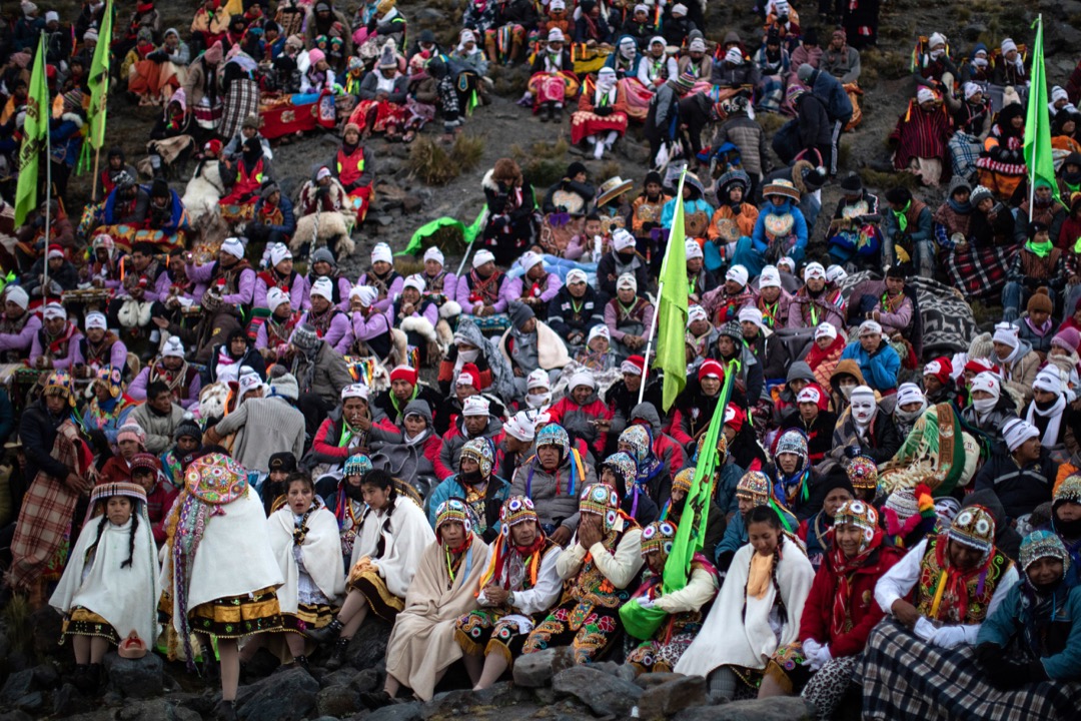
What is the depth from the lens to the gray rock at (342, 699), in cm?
910.9
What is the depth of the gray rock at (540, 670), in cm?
848.4
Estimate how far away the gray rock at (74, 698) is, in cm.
983.6
